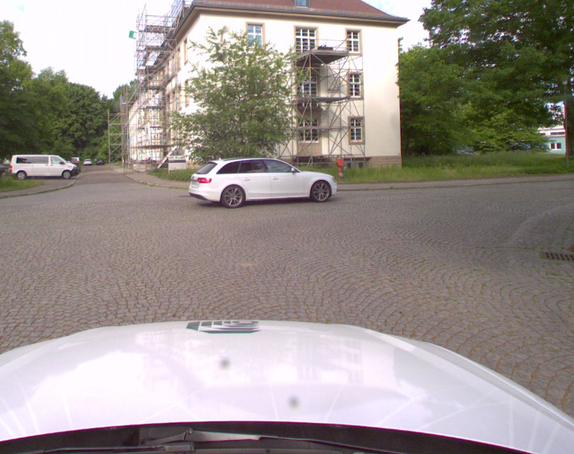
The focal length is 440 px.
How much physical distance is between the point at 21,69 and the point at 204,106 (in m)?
40.3

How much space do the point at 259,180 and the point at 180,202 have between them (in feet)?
9.00

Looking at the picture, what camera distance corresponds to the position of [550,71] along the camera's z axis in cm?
2574

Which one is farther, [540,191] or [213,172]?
[540,191]

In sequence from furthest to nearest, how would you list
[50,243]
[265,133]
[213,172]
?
[265,133], [213,172], [50,243]

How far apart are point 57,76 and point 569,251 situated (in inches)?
2503

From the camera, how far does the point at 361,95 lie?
116 feet

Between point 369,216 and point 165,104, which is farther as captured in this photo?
point 165,104

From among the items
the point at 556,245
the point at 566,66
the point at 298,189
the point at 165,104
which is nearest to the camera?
the point at 556,245

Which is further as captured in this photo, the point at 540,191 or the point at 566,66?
the point at 566,66

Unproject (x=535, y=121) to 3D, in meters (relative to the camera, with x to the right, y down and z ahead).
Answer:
(16.05, -7.04, 31.28)

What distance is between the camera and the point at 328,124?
34501mm

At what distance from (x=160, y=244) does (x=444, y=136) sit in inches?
1790

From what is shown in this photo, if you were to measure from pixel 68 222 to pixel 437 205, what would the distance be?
31.8ft

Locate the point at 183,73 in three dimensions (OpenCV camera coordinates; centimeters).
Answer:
(-892, -1292, 3559)

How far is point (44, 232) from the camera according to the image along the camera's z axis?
8286mm

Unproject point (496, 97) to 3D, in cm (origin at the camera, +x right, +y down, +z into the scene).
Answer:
(1037, -656, 2345)

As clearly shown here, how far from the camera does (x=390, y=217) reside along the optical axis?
415 inches

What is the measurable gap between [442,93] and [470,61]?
9.54 feet

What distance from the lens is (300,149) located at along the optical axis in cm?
3378

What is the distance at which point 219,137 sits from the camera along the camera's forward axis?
1017 inches

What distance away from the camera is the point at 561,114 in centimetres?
3012

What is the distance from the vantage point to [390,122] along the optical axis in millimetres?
36922
